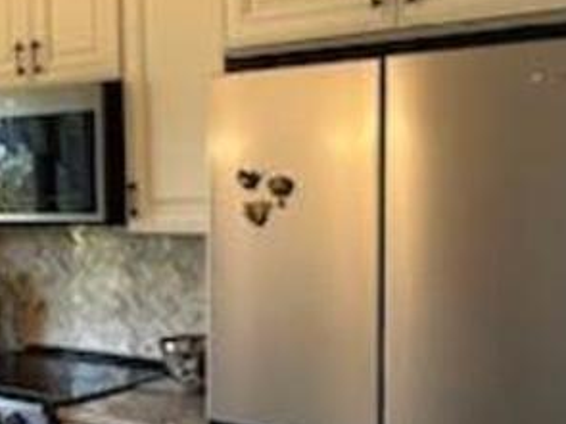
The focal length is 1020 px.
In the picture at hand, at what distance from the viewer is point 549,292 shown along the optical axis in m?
2.00

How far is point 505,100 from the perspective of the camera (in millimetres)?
2031

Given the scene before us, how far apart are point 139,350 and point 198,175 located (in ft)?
2.78

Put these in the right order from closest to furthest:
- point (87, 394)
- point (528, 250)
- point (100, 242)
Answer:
point (528, 250)
point (87, 394)
point (100, 242)

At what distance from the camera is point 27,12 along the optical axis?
329 cm

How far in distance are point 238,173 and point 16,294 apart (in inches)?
68.9

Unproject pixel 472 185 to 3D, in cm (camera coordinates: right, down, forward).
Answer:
(37, -5, 207)

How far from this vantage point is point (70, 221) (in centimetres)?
315

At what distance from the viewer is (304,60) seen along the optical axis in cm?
236

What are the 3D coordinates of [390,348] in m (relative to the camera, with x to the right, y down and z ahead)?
(0.22, 0.28, 2.17)

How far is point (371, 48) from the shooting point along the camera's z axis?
7.44 feet

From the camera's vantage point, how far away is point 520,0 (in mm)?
2079

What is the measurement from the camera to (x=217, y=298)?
2.42 meters

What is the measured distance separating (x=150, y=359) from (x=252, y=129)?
139 cm

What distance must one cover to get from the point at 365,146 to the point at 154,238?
1430mm

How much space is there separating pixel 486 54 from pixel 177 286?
165 centimetres

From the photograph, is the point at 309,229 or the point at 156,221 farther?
the point at 156,221

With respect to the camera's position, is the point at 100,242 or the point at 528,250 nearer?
the point at 528,250

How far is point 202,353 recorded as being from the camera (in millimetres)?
3125

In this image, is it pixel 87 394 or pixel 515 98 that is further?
pixel 87 394

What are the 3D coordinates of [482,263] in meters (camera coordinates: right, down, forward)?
(0.39, 0.10, 2.06)

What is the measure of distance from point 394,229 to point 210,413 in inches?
26.5

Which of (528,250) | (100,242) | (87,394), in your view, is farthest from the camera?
(100,242)
